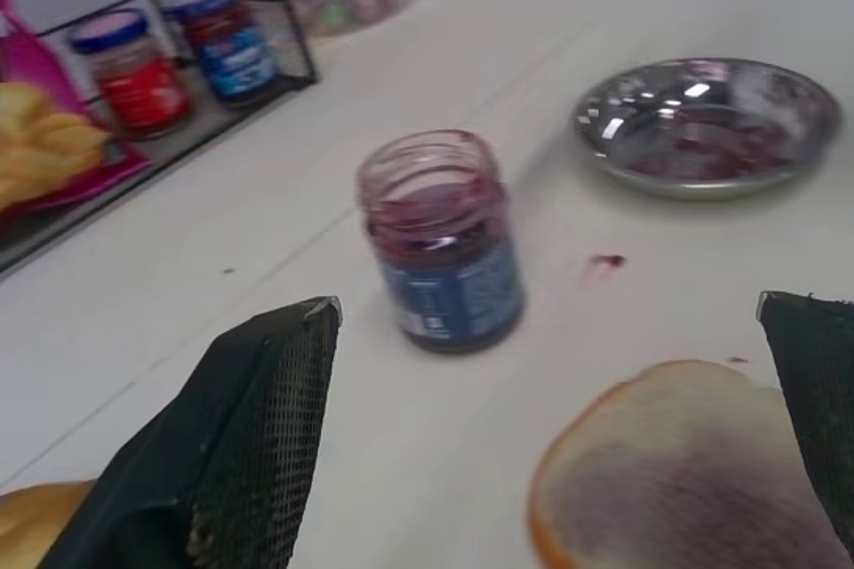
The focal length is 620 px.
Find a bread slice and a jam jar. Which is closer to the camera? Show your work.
Bread slice: pixel (703, 507), depth ~ 18.2 cm
Jam jar: pixel (441, 239), depth ~ 21.7 cm
Depths: 18.2 < 21.7
Closer: bread slice
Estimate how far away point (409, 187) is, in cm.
21.7
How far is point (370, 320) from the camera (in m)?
0.281
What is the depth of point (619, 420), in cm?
20.8
